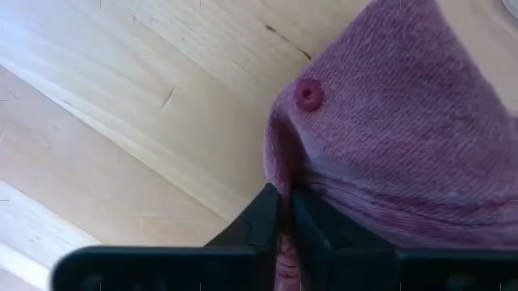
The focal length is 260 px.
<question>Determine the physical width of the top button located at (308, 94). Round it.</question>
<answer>1 cm</answer>
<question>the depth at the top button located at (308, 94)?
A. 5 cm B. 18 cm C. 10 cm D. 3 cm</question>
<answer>C. 10 cm</answer>
